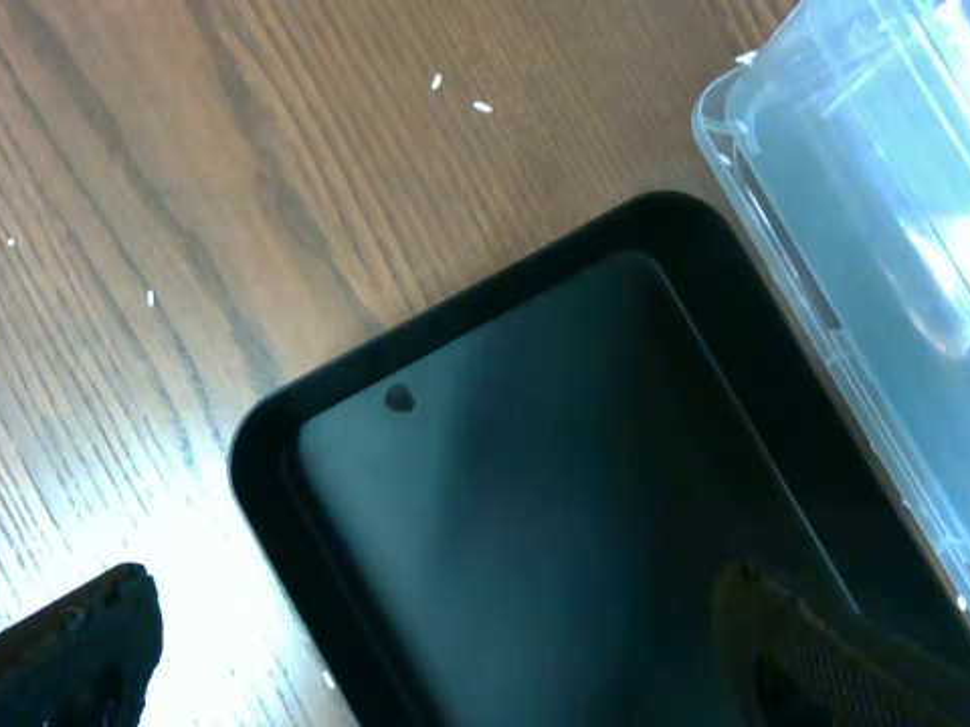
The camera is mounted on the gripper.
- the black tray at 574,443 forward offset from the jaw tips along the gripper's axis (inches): 5.7
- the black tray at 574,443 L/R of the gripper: right
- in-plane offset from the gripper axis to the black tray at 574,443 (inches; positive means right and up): 2.2, -2.6
